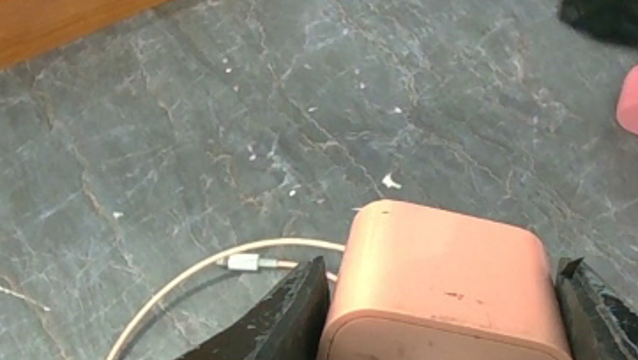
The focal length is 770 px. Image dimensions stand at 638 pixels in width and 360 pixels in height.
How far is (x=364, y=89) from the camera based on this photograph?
441mm

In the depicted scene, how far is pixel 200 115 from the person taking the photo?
1.452 feet

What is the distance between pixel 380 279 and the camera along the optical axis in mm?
127

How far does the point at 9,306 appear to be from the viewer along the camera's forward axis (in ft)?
1.31

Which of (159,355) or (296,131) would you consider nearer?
(159,355)

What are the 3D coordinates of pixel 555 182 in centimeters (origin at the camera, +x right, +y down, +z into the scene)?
(13.0, 0.1, 40.2)

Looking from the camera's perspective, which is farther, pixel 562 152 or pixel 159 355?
pixel 562 152

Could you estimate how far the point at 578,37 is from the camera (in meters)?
0.45

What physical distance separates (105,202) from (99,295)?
5.2 cm

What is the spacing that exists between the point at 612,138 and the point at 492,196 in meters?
0.08

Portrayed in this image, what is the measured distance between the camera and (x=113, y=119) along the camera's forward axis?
1.462ft

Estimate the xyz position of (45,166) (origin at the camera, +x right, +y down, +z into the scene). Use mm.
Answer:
(-141, -7, 435)

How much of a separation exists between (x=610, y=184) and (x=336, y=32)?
0.18m

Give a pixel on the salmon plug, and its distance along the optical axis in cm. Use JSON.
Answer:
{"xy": [448, 332], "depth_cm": 11.8}

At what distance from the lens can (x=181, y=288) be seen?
1.291 ft

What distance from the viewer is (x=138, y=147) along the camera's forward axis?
43.6 cm

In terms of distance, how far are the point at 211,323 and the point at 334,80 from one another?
155 millimetres

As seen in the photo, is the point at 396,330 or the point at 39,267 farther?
the point at 39,267
